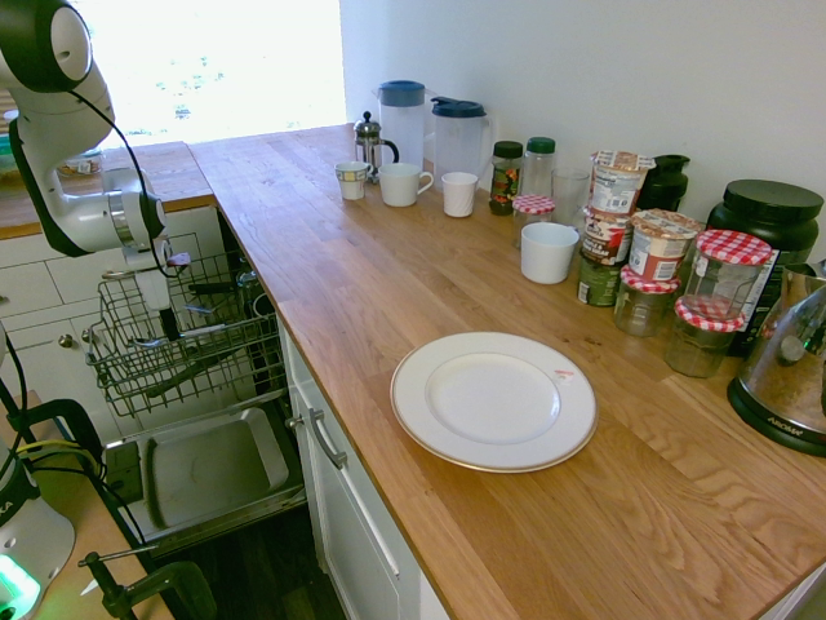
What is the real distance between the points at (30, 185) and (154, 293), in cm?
25.9
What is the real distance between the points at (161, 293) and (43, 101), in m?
0.39
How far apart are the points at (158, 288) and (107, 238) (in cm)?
12.5
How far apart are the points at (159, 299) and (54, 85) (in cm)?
47.5
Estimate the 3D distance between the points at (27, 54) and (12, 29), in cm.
2.3
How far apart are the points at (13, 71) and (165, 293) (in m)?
0.49
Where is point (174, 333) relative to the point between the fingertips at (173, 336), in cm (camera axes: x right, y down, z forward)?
0.8, -0.6, -1.1
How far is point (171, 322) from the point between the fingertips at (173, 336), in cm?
4.1
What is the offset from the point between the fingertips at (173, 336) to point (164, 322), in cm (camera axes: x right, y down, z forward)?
-0.3, -3.1, -3.2
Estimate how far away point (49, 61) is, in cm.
49.7
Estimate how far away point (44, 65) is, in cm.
49.6
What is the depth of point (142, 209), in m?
0.85
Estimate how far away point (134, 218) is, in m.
0.84
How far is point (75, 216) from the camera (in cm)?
81.7
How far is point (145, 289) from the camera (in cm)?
91.8
